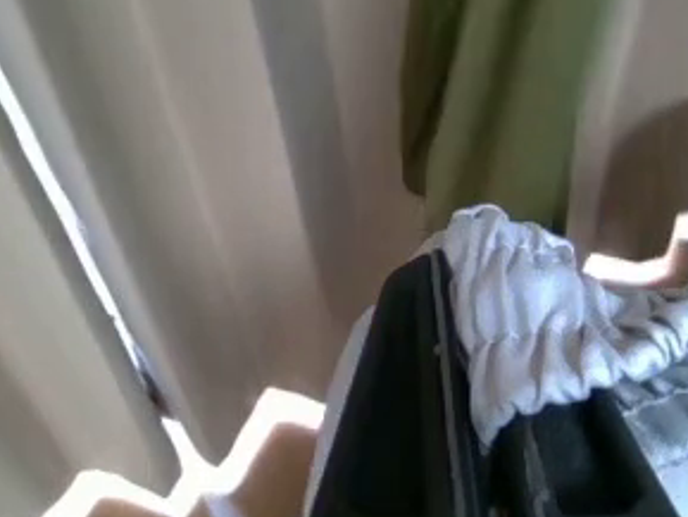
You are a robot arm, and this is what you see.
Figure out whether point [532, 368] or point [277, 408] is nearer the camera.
Of point [277, 408] and point [532, 368], the camera is closer to point [532, 368].
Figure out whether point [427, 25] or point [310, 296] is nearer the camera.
Of point [310, 296] and point [427, 25], the camera is closer to point [427, 25].
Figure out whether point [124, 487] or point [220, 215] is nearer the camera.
Of point [220, 215] and point [124, 487], the camera is closer to point [220, 215].
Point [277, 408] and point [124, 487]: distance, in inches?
Measured point to point, point [277, 408] and point [124, 487] are 8.5 in apart.
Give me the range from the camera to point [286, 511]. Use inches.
In camera coordinates, point [286, 511] has a depth of 38.9 in.
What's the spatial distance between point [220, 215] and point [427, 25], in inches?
The Euclidean distance from point [220, 215] to point [427, 25] measures 10.8 in.
